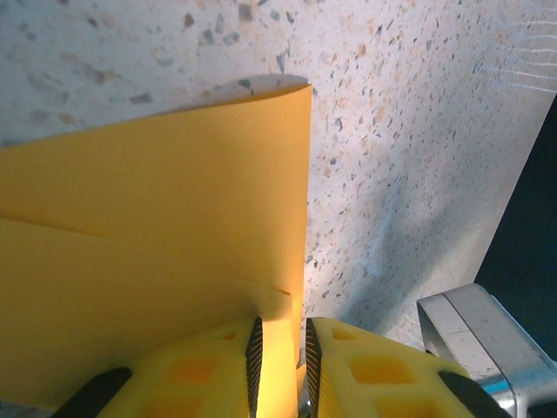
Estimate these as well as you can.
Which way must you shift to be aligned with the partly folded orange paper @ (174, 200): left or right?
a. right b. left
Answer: b
